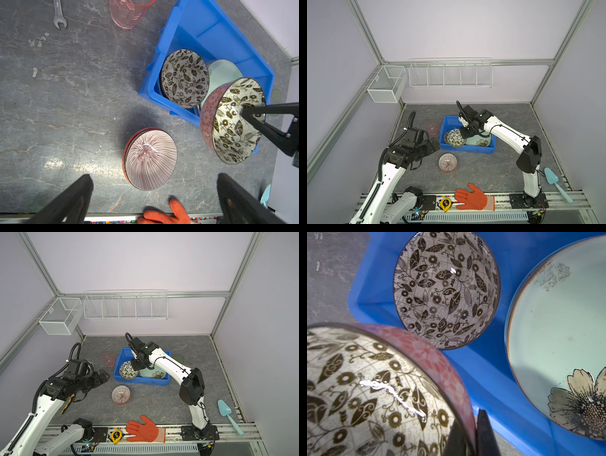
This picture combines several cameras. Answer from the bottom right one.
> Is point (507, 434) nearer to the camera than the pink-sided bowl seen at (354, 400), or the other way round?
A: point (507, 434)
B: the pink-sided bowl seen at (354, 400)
B
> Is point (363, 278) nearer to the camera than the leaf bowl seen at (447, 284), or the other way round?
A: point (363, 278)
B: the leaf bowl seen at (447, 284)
A
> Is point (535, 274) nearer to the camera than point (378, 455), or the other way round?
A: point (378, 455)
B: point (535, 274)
A
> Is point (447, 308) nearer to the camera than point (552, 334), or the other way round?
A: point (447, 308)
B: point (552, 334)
B
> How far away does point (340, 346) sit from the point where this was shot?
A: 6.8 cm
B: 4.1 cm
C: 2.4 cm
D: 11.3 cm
D
